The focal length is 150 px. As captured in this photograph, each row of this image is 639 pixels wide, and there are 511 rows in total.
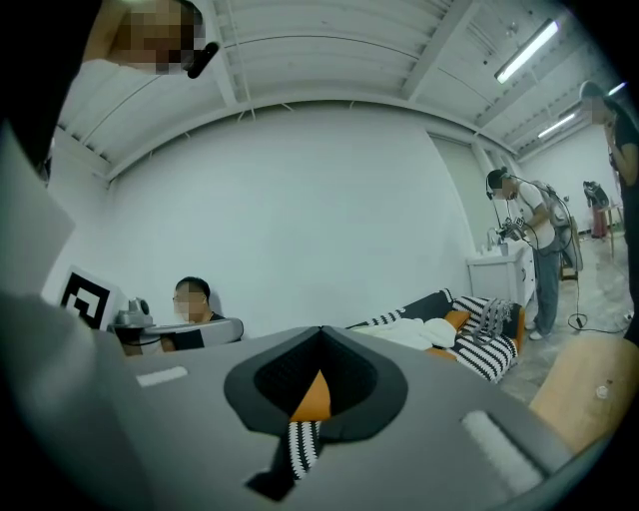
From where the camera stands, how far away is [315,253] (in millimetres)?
1001

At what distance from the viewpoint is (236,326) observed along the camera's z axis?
0.139m

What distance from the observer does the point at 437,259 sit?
1107mm

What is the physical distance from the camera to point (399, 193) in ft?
3.725

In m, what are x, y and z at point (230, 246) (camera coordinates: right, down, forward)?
(-0.640, -0.054, 0.941)

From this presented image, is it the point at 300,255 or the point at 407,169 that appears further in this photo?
the point at 407,169

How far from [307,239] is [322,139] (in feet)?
2.939

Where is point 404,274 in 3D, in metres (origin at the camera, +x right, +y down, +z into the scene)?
(0.603, 0.157, 1.054)

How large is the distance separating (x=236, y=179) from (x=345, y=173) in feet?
2.786

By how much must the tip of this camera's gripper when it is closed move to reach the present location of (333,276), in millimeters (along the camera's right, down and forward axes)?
(73, 99, 889)

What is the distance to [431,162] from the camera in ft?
4.083

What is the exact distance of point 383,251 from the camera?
1.057 meters

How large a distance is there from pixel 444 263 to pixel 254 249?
4.984 ft

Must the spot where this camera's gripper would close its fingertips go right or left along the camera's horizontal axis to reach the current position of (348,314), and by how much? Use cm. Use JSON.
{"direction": "right", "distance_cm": 17.4}

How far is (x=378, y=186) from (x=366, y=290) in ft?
2.679

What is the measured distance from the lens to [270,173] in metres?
1.032

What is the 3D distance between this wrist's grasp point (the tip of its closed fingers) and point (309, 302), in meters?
0.895

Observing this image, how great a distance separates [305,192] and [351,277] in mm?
689

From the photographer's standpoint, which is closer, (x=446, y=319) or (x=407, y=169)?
(x=446, y=319)

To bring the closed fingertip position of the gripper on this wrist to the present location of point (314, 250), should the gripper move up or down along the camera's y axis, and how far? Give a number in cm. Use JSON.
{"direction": "up", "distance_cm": 7.9}

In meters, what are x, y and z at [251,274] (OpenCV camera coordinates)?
(-0.478, 0.138, 0.937)

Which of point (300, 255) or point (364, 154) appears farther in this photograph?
point (364, 154)

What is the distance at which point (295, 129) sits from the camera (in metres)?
1.106

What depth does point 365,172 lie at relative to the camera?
1.122 m

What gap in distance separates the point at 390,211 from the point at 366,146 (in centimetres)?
64.4
